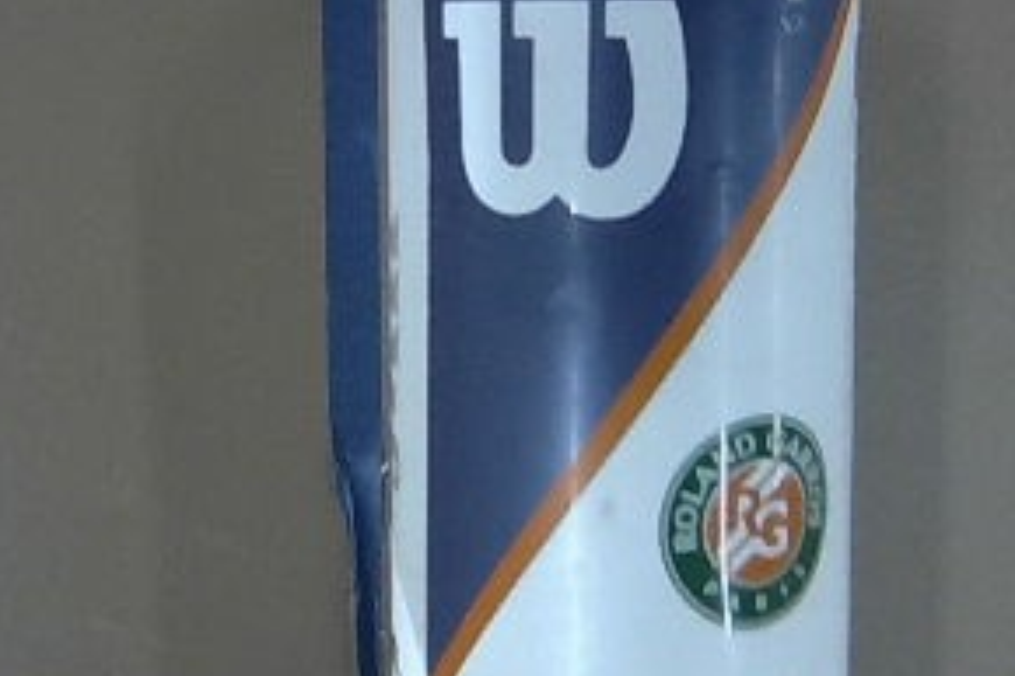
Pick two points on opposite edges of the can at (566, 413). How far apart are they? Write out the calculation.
True size ≈ 6.9 cm
Edges: (386, 413), (848, 413)
Size in pixels = 848 - 386 = 462 px
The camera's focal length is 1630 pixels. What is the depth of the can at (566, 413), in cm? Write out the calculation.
Distance = focal length × true size / size in pixels = 1630 × 6.9 / 462 = 24.3 cm
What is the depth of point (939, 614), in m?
0.310
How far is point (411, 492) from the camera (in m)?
0.249
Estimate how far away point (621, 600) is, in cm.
23.2
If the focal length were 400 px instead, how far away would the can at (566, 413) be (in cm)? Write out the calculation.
Distance = focal length × true size / size in pixels = 400 × 6.9 / 462 = 6.0 cm
